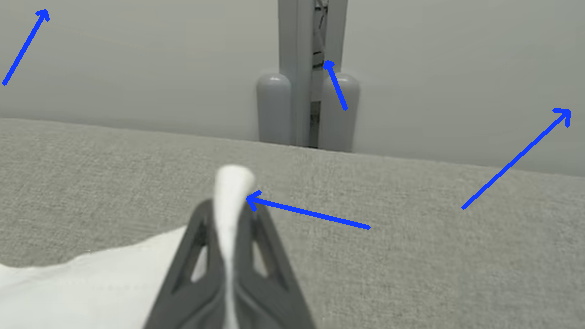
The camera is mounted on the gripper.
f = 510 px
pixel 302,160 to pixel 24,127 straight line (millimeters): 190
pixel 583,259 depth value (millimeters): 234
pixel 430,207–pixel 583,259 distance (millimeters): 66
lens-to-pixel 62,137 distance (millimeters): 314
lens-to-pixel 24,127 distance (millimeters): 324
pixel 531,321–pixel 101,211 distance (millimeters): 199
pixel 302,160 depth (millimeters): 290
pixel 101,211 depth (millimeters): 254
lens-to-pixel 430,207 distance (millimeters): 259
